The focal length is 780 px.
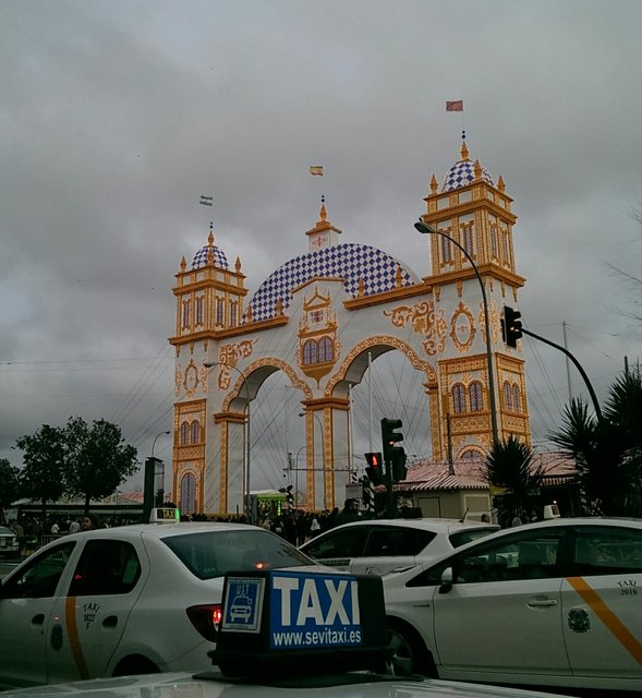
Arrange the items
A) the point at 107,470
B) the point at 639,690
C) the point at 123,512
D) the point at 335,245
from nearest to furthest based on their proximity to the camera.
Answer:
the point at 639,690, the point at 335,245, the point at 107,470, the point at 123,512

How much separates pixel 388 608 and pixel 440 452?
1009 inches

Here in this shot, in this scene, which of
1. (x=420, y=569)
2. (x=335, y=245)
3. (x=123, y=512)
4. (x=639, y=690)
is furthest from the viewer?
(x=123, y=512)

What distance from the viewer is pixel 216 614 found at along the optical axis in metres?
5.10

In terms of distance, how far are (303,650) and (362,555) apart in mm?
7256

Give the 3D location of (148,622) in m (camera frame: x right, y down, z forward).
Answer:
(-1.16, 1.84, 5.28)

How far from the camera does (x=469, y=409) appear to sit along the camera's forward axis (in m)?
32.3

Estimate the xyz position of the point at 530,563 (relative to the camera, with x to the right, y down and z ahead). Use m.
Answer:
(1.74, 1.78, 6.52)

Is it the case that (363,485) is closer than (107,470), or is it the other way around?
(363,485)

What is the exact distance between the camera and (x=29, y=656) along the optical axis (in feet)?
19.6

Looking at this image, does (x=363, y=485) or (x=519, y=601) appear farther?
(x=363, y=485)

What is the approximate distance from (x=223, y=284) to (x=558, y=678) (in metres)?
39.6

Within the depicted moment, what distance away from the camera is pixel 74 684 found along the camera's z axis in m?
2.80

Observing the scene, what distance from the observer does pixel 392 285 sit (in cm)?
3631

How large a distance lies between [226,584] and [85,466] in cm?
4909

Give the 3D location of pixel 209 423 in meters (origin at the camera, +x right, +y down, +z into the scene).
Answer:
(-5.95, 4.00, 42.00)

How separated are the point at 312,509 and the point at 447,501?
455 inches

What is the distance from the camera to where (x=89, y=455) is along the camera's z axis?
49219 mm

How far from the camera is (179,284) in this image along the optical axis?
4553cm

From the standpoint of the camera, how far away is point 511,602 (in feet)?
20.8

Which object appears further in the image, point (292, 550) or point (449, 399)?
point (449, 399)

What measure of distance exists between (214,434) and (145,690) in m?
39.8

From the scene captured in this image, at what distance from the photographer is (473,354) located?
32531 millimetres
